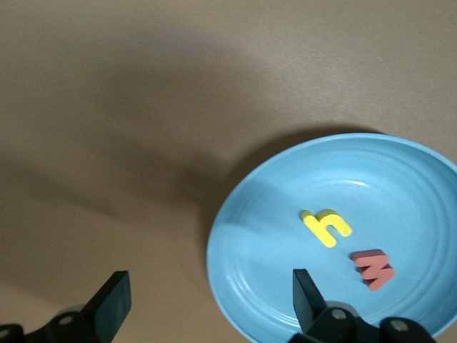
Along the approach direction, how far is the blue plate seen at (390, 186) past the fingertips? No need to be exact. 4 cm
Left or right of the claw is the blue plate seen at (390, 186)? right
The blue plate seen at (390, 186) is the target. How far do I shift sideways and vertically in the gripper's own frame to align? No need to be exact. 13 cm right, 5 cm up
